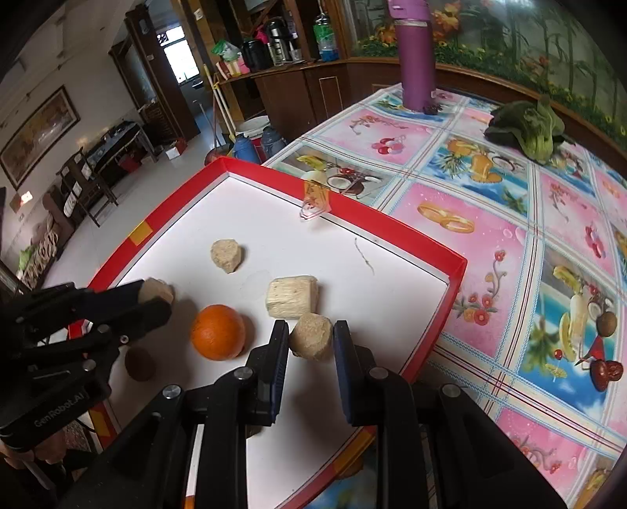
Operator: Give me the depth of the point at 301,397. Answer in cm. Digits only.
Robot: 11.7
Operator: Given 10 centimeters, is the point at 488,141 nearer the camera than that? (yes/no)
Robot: No.
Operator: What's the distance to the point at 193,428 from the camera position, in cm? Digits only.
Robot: 6.2
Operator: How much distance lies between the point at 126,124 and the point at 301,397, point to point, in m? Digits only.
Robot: 4.355
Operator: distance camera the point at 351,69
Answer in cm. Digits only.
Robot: 94.0
